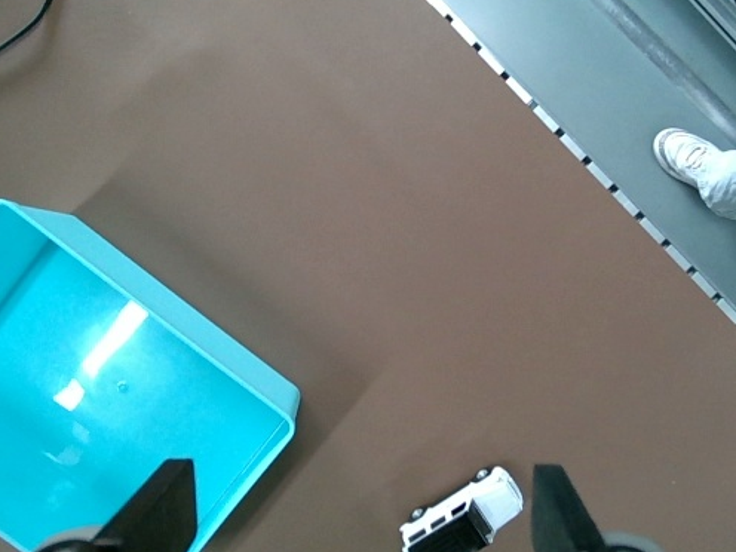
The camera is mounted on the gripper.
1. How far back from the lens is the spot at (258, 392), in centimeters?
50.7 cm.
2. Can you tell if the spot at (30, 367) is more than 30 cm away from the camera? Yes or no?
Yes.
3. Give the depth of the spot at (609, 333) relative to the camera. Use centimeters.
58.0 cm.
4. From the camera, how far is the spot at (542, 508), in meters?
0.135 m.
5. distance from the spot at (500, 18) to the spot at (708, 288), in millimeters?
860 mm.
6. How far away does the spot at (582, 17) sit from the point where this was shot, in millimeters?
1209 mm.
